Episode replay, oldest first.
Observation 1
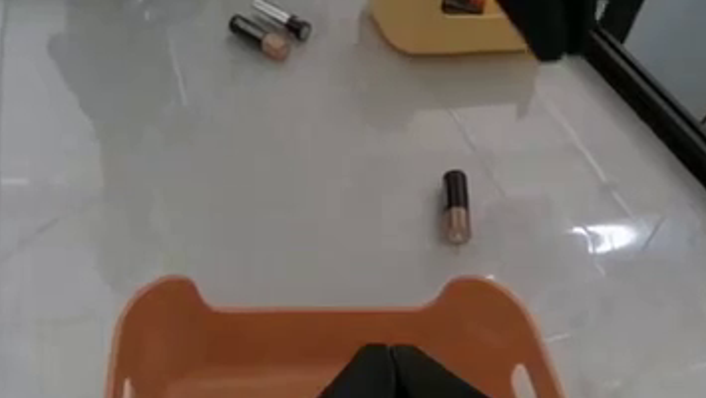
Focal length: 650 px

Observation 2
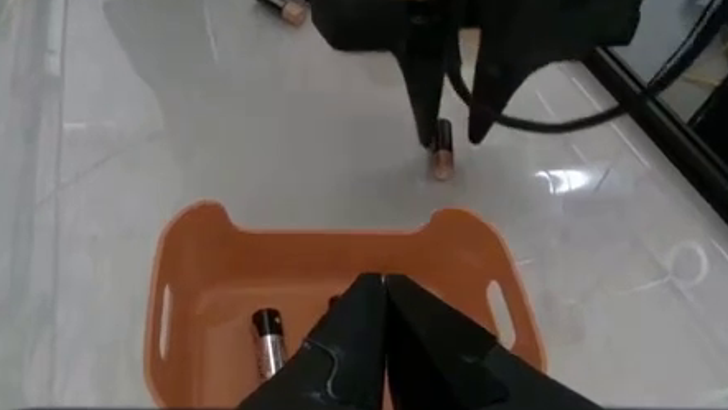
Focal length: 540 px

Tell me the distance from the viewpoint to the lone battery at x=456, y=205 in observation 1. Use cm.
36.6
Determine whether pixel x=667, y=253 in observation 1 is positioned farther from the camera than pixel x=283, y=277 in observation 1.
yes
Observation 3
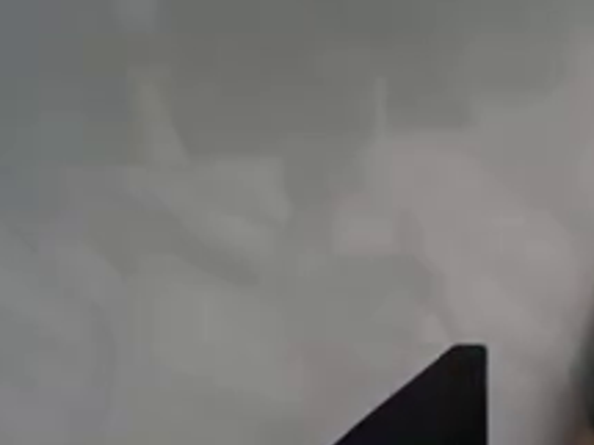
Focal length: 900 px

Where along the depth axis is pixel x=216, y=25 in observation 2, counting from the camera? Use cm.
43.2
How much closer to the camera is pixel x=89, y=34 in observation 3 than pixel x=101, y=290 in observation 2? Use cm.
11.3
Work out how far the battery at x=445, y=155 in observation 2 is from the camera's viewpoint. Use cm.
36.0
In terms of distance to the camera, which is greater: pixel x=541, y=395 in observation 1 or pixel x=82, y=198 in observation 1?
pixel x=82, y=198 in observation 1
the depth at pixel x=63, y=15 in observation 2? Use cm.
40.5
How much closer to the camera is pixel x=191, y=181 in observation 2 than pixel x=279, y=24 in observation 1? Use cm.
16.9
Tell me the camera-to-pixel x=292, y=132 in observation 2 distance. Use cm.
36.6
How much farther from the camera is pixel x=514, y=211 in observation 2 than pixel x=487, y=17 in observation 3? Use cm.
20.5
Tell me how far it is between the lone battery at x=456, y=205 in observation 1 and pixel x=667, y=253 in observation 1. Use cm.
13.0
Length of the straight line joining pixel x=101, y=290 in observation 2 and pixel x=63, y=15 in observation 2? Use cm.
26.0
